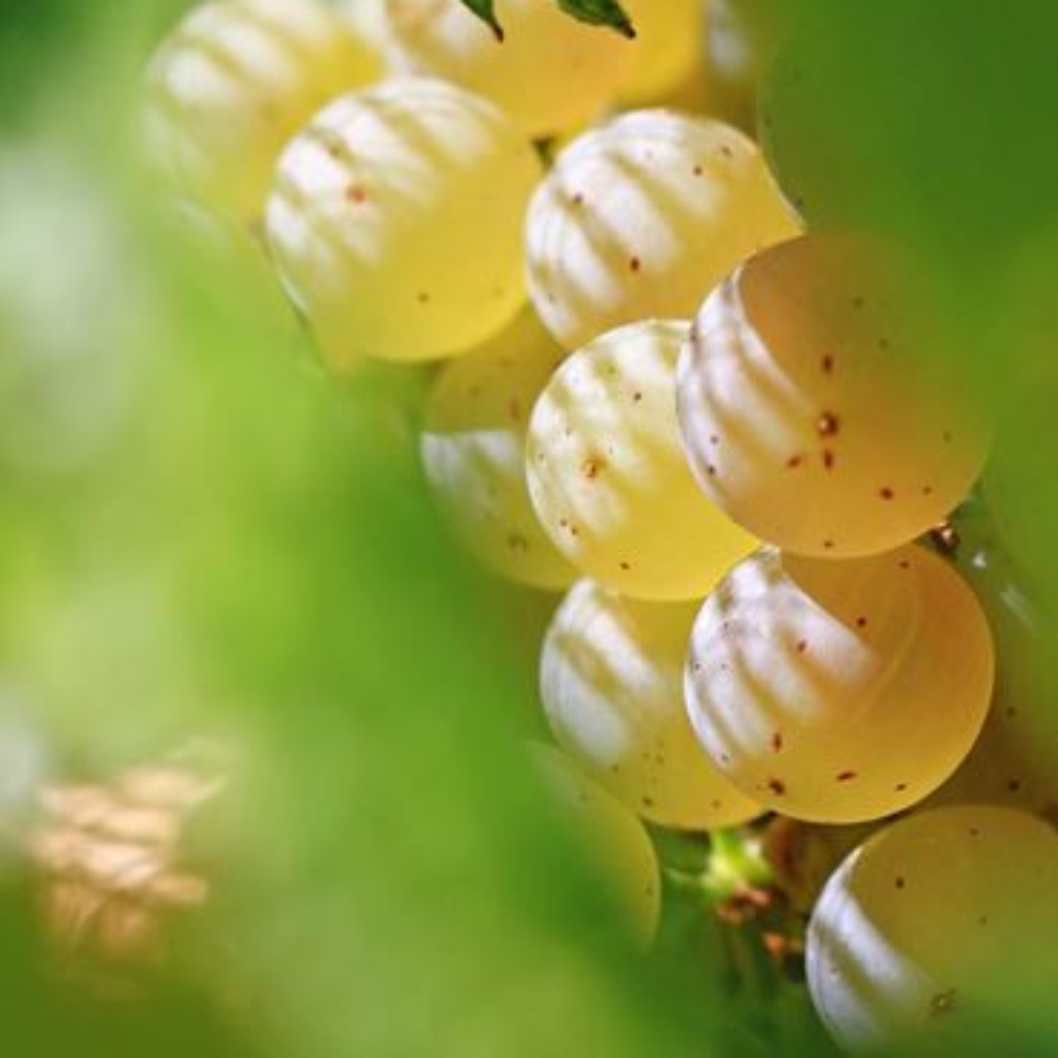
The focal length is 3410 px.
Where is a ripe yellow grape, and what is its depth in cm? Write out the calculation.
Location: (823, 406)
Edges: (734, 271), (909, 539)
Size in pixels = √((909 - 734)² + (539 - 271)²) = 320 px
Actual size ≈ 1.5 cm
Distance from the camera = focal length · actual size / size in pixels = 3410 · 1.5 / 320 = 16.0 cm
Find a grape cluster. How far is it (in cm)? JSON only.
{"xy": [691, 455], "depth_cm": 17.2}
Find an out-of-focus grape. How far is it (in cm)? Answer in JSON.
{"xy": [961, 932], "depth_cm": 17.2}
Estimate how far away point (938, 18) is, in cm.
10.0
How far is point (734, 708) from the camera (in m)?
0.179
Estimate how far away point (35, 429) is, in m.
0.146
